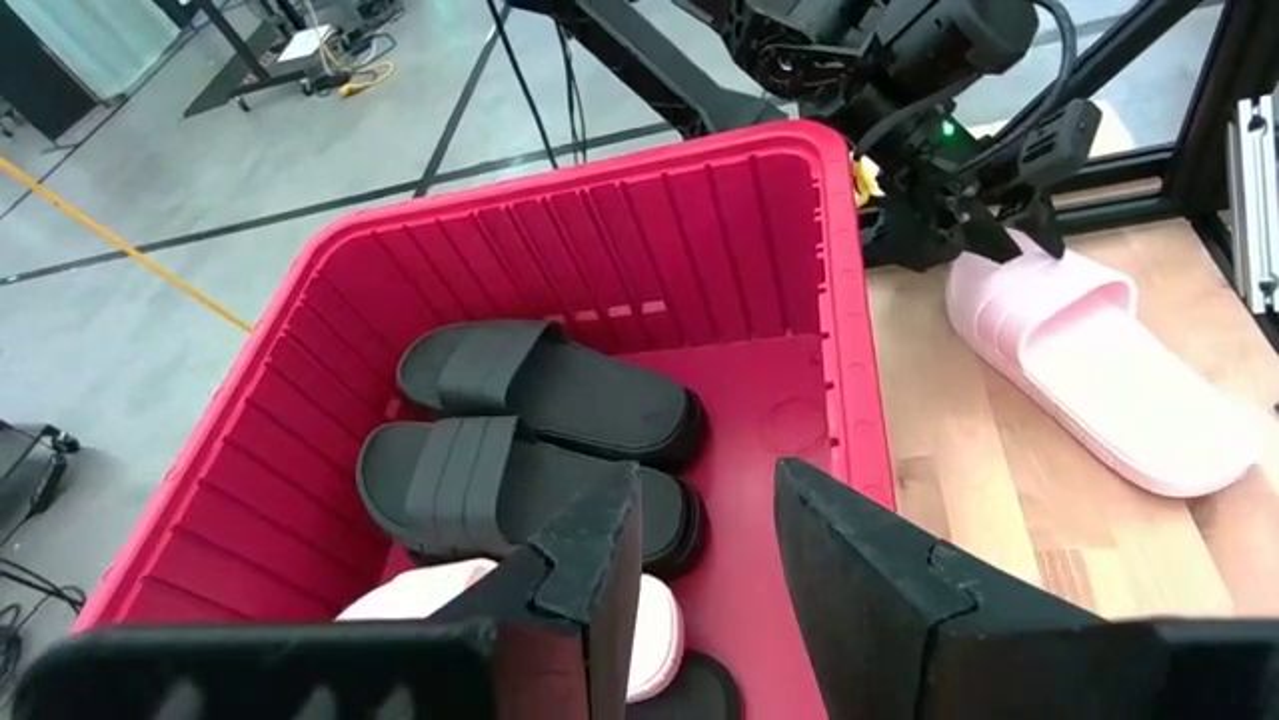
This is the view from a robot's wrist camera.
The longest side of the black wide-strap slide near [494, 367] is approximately 10.9 in.
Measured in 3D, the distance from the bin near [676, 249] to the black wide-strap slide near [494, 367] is 7.1 in.
